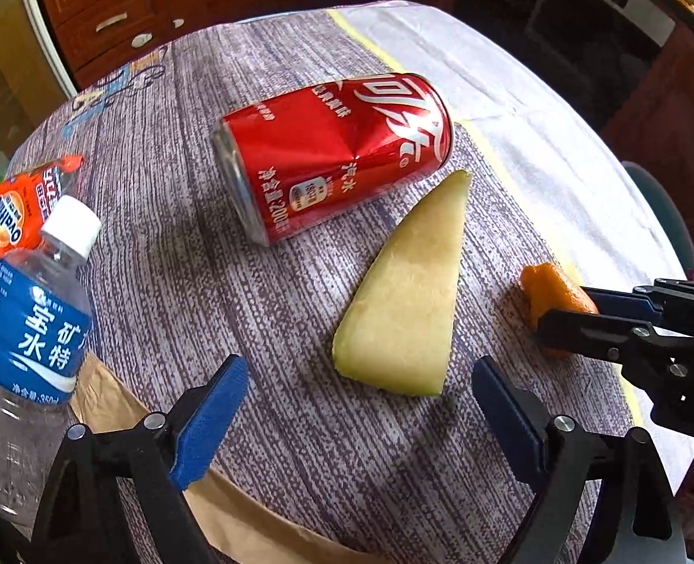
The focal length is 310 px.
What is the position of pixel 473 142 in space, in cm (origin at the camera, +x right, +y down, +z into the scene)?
(8.1, -9.0, 17.1)

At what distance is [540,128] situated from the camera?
189 mm

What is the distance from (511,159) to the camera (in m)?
0.170

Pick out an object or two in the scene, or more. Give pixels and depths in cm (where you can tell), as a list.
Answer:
- wooden drawer cabinet [116,8]
- melon rind [407,303]: 11.7 cm
- dented red cola can [337,153]: 9.7 cm
- orange sachet [18,203]
- water bottle [27,332]
- peel [549,293]: 11.7 cm

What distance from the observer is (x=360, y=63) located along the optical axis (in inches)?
7.85

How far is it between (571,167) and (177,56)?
35.9 centimetres

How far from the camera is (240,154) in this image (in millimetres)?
87

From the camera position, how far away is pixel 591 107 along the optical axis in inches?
18.51

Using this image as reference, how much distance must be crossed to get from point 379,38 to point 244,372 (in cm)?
29.4

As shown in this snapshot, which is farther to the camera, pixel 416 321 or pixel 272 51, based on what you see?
pixel 272 51

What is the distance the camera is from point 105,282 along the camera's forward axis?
12.5 cm

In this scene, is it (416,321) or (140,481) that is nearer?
(140,481)

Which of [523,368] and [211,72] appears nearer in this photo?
[523,368]

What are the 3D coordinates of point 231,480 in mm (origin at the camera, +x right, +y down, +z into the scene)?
(-48, 81, 100)

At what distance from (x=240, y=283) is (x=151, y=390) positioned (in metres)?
0.065

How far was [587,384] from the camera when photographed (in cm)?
11.9

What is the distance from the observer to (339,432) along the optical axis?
4.35 inches

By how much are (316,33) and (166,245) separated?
0.241 metres
